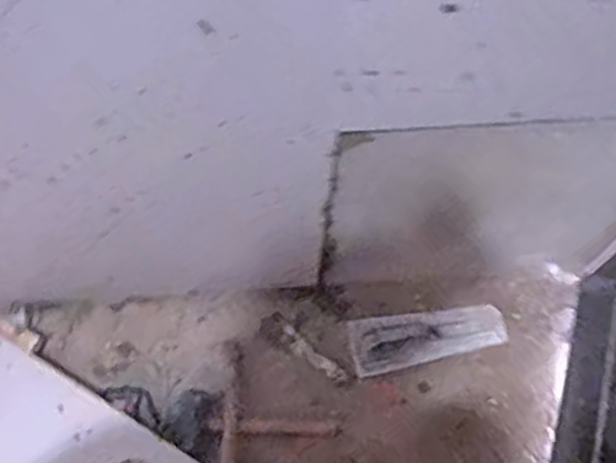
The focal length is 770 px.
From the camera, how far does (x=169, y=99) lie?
0.86 meters

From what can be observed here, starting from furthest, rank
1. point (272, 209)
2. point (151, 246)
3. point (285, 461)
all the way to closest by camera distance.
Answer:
point (285, 461), point (151, 246), point (272, 209)

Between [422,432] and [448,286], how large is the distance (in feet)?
0.95

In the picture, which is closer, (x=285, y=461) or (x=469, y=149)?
(x=469, y=149)

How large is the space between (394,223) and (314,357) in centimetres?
32.3

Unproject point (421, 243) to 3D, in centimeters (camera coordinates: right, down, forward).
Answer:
(20.9, 2.2, 143.7)

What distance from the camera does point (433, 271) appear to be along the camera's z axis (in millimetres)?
1506

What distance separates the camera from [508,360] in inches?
60.60

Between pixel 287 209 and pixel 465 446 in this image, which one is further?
pixel 465 446

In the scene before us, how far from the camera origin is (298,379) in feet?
4.91

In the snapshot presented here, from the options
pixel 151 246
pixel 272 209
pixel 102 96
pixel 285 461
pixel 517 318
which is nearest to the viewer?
pixel 102 96

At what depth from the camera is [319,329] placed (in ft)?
5.05

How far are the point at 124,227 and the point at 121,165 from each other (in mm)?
221

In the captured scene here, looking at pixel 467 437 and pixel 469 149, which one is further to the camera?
pixel 467 437

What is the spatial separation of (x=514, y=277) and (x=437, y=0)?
0.91 metres

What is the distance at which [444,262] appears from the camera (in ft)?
4.87

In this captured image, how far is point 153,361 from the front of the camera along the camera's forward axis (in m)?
1.51

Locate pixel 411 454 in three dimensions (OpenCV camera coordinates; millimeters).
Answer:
(195, 422, 1471)

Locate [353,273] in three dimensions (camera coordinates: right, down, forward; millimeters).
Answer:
(88, 82, 1500)

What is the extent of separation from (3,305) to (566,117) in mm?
1117

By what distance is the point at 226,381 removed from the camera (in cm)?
149.8

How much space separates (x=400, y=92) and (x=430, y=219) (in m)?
0.52

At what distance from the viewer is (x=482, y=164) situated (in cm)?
124.5
